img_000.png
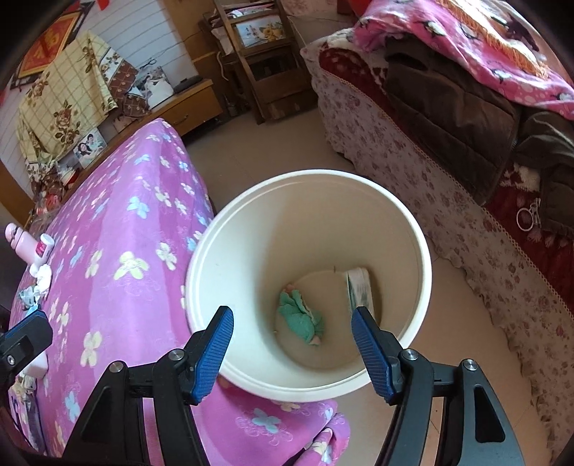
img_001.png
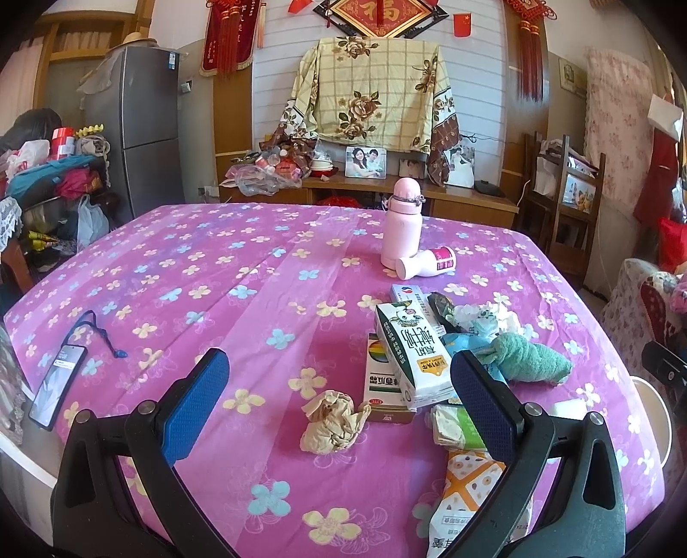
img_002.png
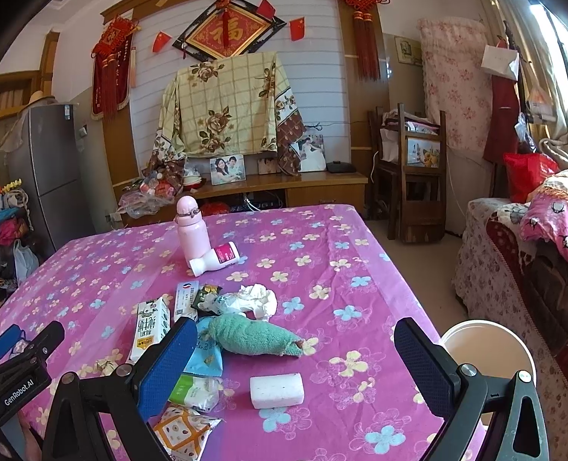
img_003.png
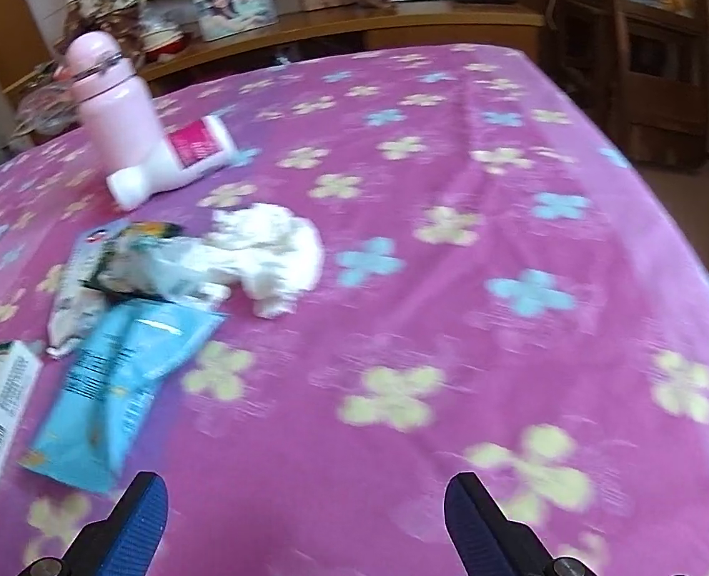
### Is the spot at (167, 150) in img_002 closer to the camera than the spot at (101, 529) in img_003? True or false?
false

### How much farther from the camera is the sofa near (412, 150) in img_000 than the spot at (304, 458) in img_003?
0.211 metres

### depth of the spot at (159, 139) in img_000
about 0.424 metres

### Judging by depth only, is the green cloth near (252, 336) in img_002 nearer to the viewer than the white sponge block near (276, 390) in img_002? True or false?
false

